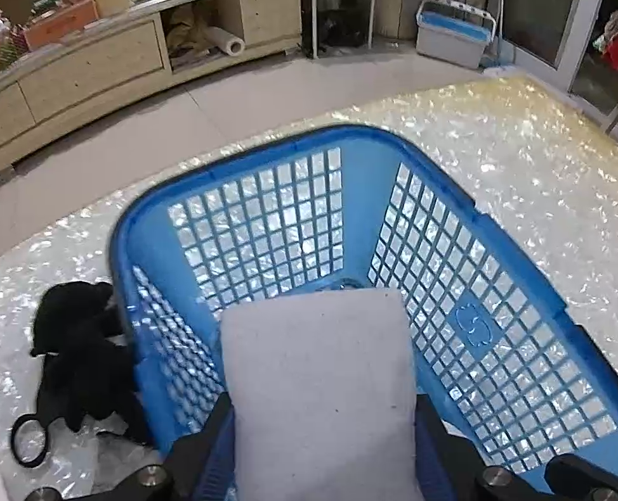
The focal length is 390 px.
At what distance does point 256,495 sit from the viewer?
83 mm

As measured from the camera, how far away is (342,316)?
10.3 centimetres

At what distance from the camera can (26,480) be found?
0.209m

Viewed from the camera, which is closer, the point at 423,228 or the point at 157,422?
the point at 157,422

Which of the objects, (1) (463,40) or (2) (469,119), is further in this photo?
(1) (463,40)

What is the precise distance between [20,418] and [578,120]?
84.2 cm

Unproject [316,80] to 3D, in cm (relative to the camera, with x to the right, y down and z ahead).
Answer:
(2.7, -67.6, 143.9)

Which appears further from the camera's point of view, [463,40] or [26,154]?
[463,40]

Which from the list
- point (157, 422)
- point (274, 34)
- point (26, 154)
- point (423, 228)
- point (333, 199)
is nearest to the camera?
point (157, 422)

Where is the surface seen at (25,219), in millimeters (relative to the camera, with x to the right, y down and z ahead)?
(-921, -133, 1023)

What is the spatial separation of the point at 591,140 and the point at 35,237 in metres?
0.793

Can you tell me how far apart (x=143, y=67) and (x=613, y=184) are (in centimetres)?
148.2

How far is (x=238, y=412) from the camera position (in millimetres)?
94

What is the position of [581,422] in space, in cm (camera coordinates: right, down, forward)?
(13.4, 8.0, 14.2)

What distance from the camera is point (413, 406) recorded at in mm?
95

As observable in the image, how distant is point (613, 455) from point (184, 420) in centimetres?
19.2

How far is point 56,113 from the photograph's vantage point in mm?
1170

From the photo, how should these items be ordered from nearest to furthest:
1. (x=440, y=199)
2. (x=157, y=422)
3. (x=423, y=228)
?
(x=157, y=422) → (x=440, y=199) → (x=423, y=228)

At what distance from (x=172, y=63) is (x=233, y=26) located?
0.301 metres

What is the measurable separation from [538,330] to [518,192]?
0.936 feet

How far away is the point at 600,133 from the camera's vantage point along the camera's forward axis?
509 mm

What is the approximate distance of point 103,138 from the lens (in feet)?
4.110

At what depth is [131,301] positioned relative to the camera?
0.158 meters
